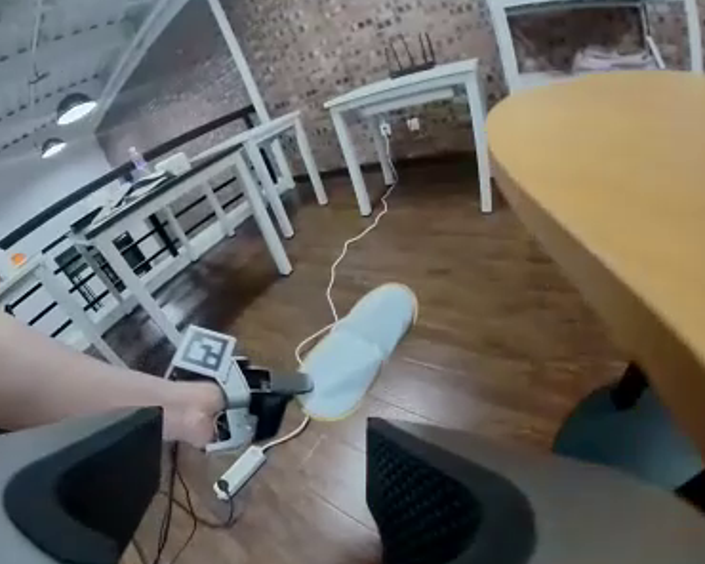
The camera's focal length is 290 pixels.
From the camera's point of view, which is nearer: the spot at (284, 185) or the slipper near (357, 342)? In this photo, of the spot at (284, 185) and the slipper near (357, 342), the one closer to the camera is the slipper near (357, 342).
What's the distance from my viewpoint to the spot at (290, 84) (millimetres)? From where the picture was taken, the spot at (290, 84) is about 2379 millimetres away.
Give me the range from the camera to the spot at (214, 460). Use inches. The estimated depth of the spot at (214, 460) from the camera is 32.0 inches.
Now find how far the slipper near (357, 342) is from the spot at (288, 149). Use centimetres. distance from the spot at (288, 149) to the slipper near (357, 342) is roughly 295.0 centimetres
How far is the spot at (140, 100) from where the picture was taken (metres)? From the viewpoint of this photo, the spot at (140, 100) is 3.196 metres away.
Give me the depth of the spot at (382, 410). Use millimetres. The spot at (382, 410) appears at a camera distance of 874 millimetres.
